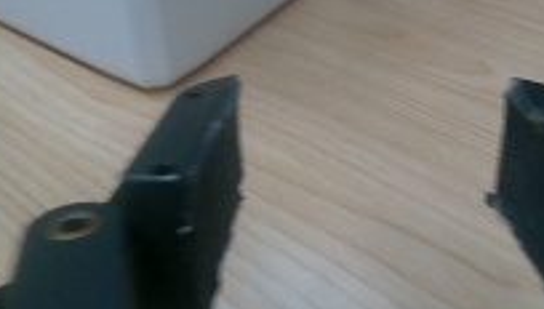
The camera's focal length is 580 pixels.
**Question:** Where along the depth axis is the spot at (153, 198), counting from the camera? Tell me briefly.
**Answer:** Approximately 2.9 in.

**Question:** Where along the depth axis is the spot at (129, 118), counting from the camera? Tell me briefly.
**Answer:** Approximately 8.8 in.

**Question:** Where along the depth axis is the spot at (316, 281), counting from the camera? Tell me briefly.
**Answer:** Approximately 6.8 in.

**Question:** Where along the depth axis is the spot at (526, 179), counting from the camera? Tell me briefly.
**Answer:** Approximately 3.5 in.

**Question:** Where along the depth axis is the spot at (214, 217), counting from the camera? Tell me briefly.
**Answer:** Approximately 3.4 in.

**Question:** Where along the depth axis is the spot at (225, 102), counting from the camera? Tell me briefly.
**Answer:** Approximately 3.7 in.

